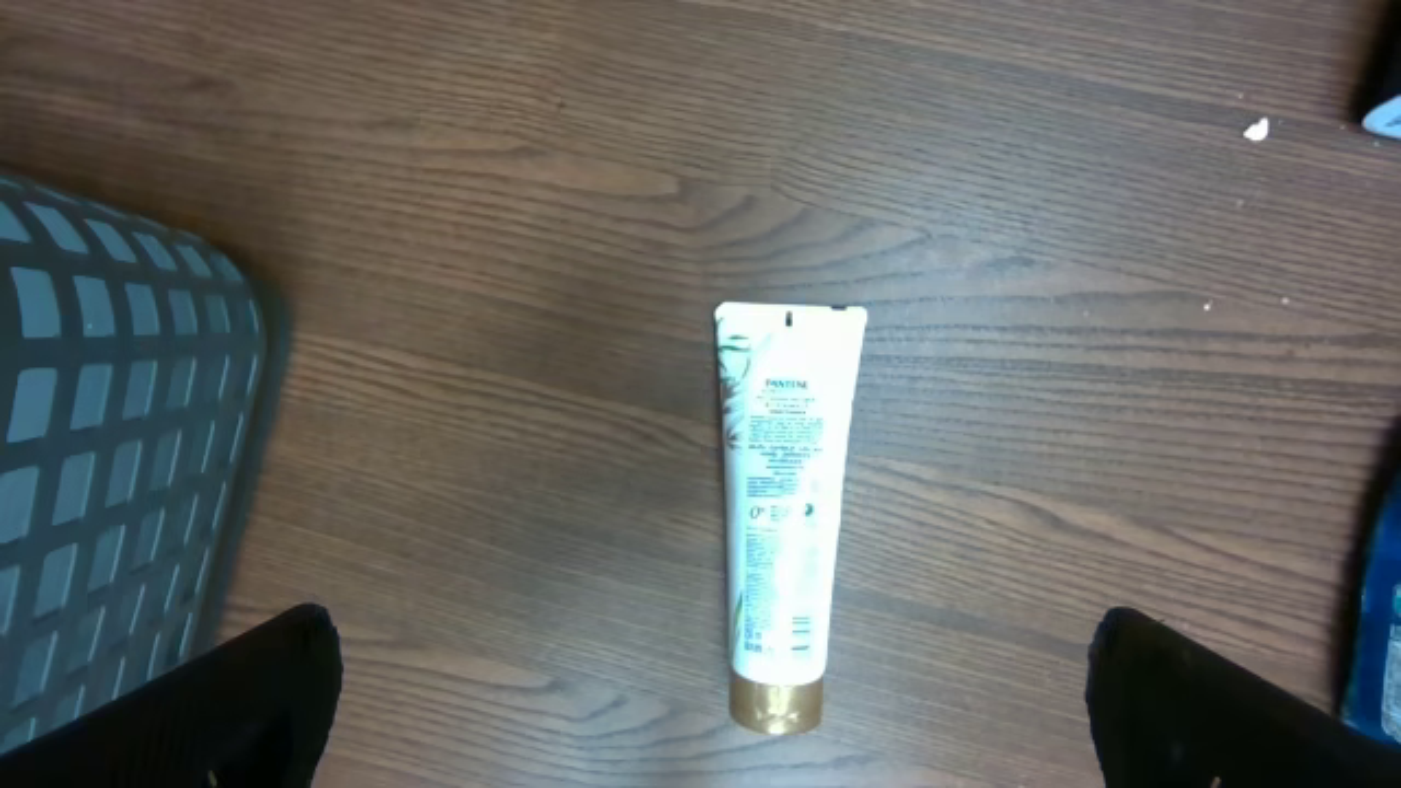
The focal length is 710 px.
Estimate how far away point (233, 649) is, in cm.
7.8
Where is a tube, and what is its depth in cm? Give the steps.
Position in the image: (791, 346)
Endpoints: (775, 734), (791, 307)
Size in pixels = sqrt((791 - 775)^2 + (734 - 307)^2) = 427 px
Real size ≈ 21.6 cm
Depth = focal length * real size / size in pixels = 710 * 21.6 / 427 = 35.9 cm
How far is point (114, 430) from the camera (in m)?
0.275
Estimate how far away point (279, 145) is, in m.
0.386
